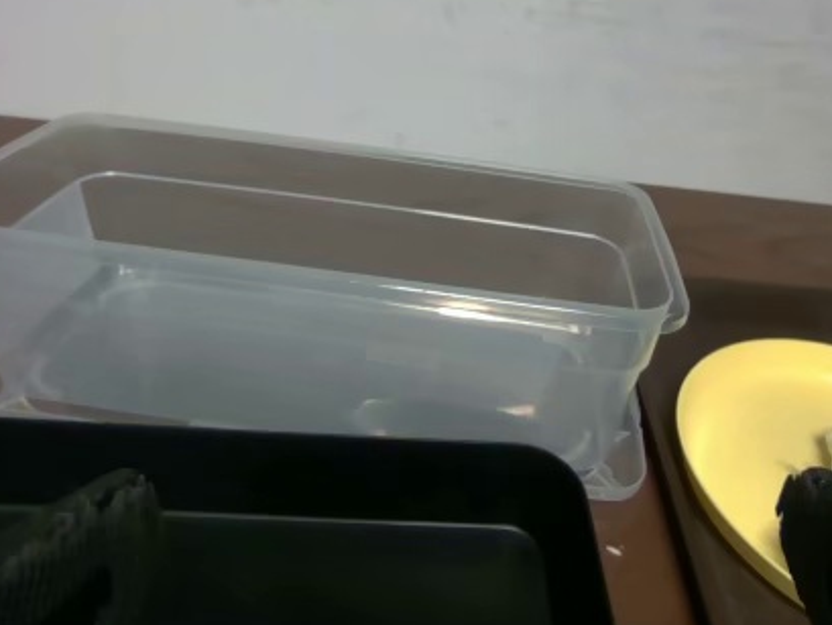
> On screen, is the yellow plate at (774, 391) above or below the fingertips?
above
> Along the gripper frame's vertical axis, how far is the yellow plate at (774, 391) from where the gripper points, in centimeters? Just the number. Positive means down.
+14.8
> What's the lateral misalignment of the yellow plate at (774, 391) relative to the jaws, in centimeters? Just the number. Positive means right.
+16.9
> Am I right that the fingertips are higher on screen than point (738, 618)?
yes
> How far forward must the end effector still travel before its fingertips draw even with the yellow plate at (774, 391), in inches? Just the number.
9.0
